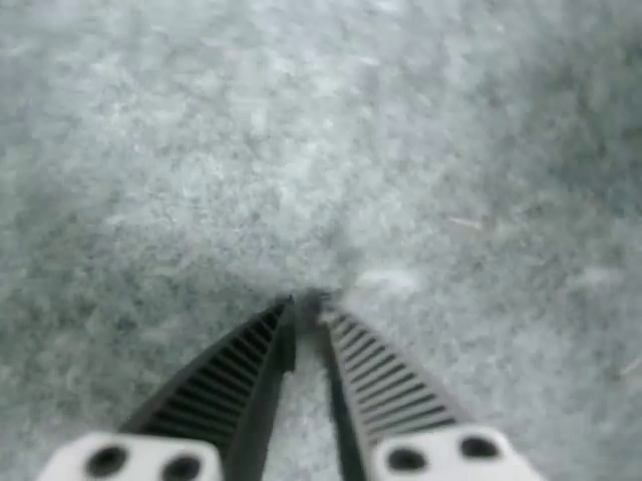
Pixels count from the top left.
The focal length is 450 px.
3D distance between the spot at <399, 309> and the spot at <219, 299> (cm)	5.1
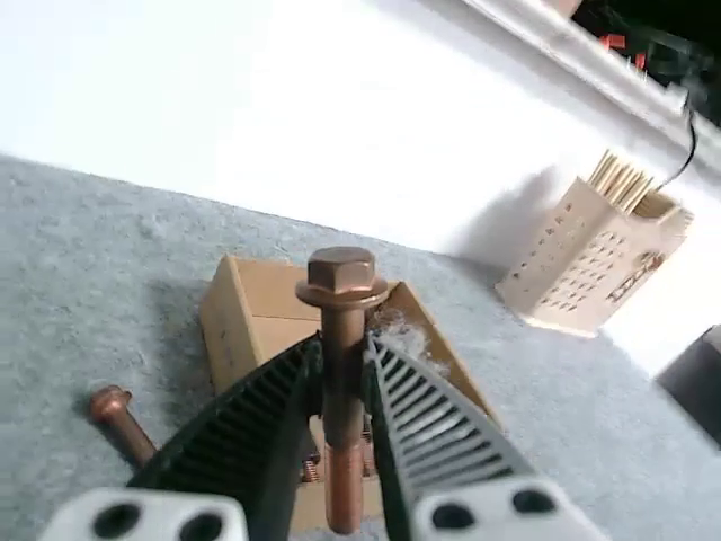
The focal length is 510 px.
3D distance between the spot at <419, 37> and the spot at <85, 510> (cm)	48.0
